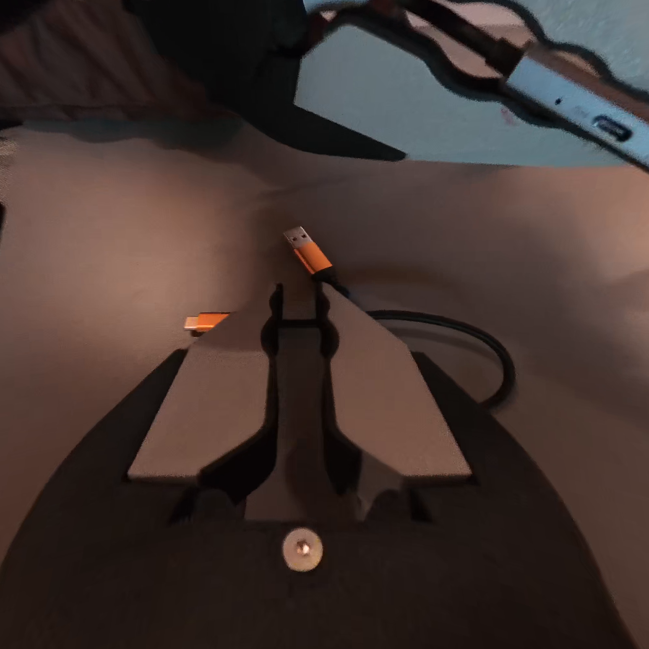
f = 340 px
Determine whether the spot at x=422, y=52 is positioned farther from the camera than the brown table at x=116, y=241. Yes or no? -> no
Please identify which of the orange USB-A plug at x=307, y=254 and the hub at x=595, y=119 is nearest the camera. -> the hub
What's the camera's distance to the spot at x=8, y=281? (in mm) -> about 170 mm
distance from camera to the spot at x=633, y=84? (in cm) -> about 8.2 cm
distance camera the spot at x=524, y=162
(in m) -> about 0.104 m
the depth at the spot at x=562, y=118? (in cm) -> about 8.2 cm
